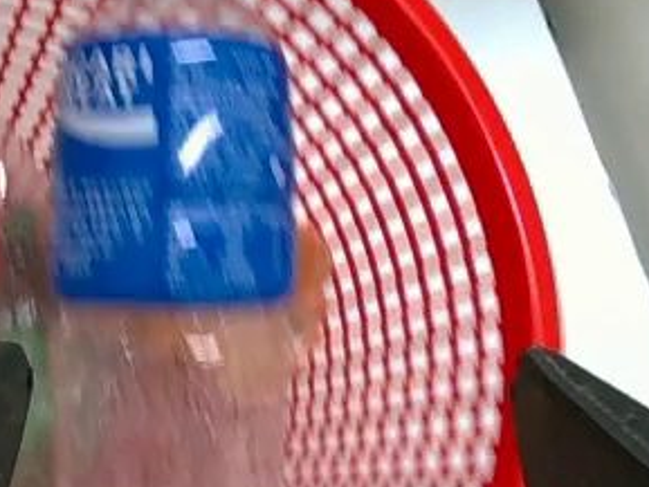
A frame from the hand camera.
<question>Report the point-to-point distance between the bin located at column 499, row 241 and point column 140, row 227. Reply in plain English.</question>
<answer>I'd say 13 centimetres.</answer>
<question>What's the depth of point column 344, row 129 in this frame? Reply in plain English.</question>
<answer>Estimated at 33 centimetres.</answer>
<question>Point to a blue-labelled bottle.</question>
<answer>column 174, row 167</answer>
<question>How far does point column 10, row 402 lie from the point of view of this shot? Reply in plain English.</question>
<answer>About 14 centimetres from the camera.</answer>
